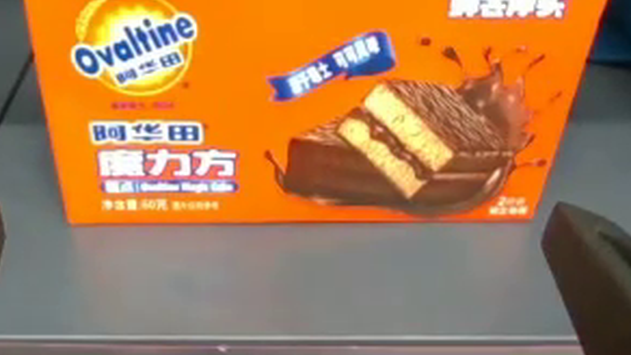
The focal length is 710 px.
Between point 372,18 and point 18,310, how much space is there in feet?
0.509

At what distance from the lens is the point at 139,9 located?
0.744 ft

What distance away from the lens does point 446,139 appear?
0.266 meters

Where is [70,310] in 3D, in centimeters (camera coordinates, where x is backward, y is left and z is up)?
(-23.4, 8.5, -4.6)

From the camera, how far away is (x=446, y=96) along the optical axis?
0.838ft

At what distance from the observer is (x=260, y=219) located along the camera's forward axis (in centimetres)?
27.7

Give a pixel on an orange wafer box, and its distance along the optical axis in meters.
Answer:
[318,59], 0.243 meters

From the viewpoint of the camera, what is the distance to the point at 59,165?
0.837ft

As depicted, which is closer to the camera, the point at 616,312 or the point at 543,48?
the point at 616,312

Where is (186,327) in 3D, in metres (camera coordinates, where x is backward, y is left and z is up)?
(-0.231, 0.044, -0.050)

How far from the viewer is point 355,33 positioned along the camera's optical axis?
23.9 cm

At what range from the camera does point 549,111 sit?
263 mm

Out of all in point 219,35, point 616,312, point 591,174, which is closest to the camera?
point 616,312

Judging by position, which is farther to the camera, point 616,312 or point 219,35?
point 219,35

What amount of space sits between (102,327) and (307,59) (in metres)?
0.114

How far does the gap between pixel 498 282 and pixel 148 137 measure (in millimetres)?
136

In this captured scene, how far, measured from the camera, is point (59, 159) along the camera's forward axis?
0.830 feet

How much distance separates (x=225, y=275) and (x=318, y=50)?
85 millimetres
